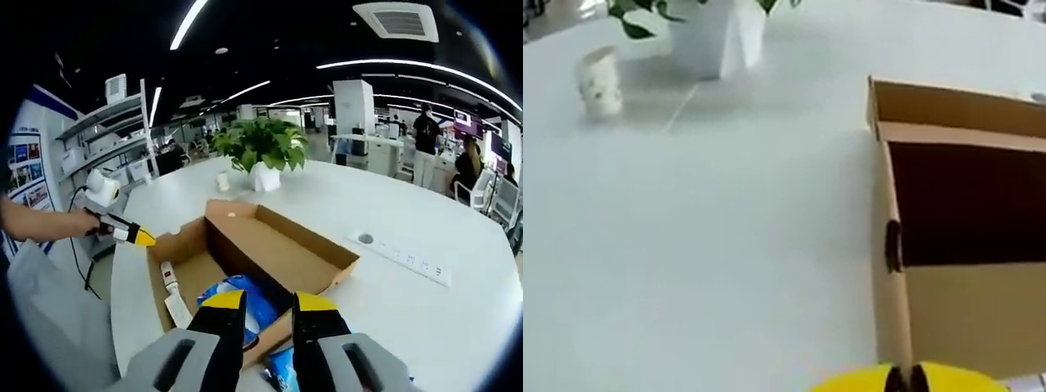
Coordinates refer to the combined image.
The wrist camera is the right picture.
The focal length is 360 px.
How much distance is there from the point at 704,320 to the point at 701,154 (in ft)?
0.613

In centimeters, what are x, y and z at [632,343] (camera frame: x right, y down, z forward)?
(-11.4, 9.6, 22.0)

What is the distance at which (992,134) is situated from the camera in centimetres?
32.0

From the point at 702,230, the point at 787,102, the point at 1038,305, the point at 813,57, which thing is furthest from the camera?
the point at 813,57

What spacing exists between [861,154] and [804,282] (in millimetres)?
151

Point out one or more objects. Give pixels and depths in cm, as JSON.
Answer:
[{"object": "counter", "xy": [607, 261], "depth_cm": 27.6}]

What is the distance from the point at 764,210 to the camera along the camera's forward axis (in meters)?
0.296

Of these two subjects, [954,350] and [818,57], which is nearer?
[954,350]

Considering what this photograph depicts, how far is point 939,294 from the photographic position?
0.689 ft

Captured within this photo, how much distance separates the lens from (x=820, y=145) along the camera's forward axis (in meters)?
0.354

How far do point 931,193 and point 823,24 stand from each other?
0.569 meters

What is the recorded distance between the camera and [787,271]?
0.249m

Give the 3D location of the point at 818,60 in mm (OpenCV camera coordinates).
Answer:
(42, -204, 518)

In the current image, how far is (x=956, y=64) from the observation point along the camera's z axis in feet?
1.625

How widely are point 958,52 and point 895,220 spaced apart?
0.530 m

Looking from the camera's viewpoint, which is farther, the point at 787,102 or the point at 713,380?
the point at 787,102

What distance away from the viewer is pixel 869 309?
21.8 centimetres

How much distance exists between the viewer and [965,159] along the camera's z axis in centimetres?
18.9
